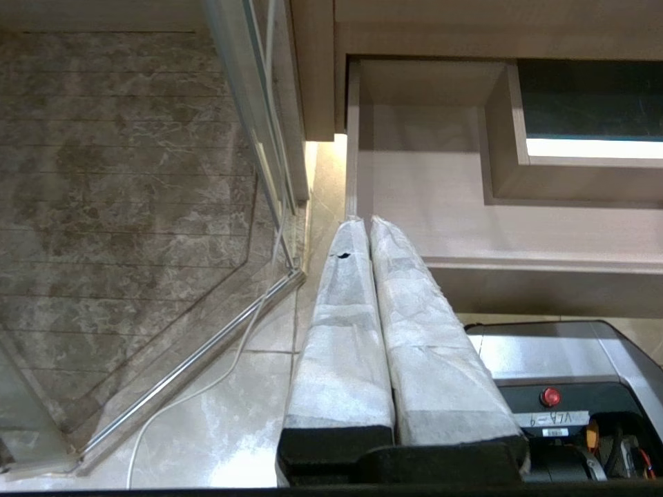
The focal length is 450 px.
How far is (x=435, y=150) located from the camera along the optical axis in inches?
33.44

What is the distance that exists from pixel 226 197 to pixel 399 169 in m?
0.457

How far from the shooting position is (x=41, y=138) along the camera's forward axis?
1133 mm

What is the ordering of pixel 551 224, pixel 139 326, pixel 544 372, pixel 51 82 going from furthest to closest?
pixel 51 82 → pixel 139 326 → pixel 551 224 → pixel 544 372

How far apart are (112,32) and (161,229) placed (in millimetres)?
635

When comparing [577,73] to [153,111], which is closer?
[577,73]

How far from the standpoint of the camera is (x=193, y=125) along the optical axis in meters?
1.161

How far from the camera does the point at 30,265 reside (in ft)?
3.245

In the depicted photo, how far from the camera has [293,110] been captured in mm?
753

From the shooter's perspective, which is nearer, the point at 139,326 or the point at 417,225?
the point at 417,225

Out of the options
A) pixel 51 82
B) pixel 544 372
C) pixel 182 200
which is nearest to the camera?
pixel 544 372

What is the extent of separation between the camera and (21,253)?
3.285ft

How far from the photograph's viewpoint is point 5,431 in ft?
2.314

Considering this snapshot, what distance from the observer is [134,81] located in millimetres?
1204

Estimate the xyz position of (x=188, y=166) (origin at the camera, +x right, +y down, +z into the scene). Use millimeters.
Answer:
(-360, -204, 1115)

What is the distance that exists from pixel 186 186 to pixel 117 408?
0.520 meters

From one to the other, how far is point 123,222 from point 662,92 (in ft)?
3.970

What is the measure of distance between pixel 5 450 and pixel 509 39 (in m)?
0.995

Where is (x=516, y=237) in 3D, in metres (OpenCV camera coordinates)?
(0.318, -0.019, 0.785)

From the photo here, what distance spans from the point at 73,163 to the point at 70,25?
0.428 meters

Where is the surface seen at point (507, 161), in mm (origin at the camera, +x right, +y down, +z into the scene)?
(288, -144, 752)

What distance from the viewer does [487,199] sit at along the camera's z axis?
0.813 meters

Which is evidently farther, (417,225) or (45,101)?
(45,101)
